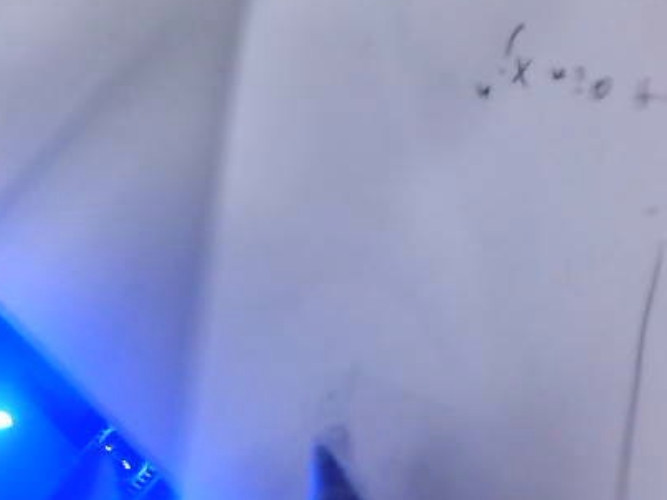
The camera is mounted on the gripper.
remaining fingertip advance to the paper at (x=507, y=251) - 3.8 centimeters
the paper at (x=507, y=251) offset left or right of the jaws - Right: 4.6 centimeters
